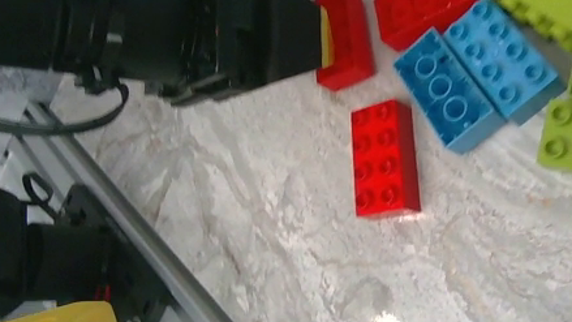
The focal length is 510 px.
### Turning the photo upside down by spinning it 180 degrees, on which side would the lime brick seen at (545, 0) appear, left or right?
left

### If the photo is rotated 90 degrees clockwise, which ends up farther left: the red lego seen at (382, 127) or the lime brick seen at (545, 0)?
the red lego

### With image x growing to the right, if the target is the red lego seen at (382, 127) and the gripper is at the lime brick seen at (545, 0), is the error (target x minus gripper x) positive or negative?
negative

### Reading the photo row by row from the top, which of the lime brick seen at (545, 0) or the red lego seen at (382, 127) would you reach first?
the lime brick

### Is the red lego seen at (382, 127) closest to the right or left edge of the photo?
right

